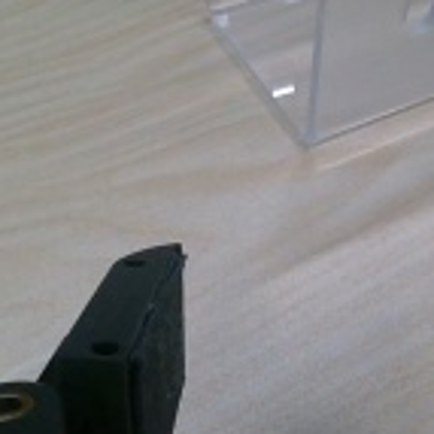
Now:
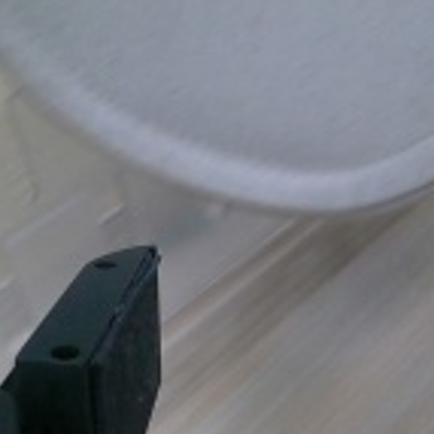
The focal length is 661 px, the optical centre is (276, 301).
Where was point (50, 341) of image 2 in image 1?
on the gripper
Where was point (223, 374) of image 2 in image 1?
out of view
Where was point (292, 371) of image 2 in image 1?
out of view
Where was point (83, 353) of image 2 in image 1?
on the gripper
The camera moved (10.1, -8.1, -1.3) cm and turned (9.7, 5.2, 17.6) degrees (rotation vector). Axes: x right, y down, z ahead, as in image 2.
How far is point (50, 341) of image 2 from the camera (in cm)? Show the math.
In image 1: it moves with the camera, so can't triangulate
Depth by eye ≈ 7.9 cm
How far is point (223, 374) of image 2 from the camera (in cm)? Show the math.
In image 1: out of view, so can't triangulate
Depth by eye ≈ 22.5 cm
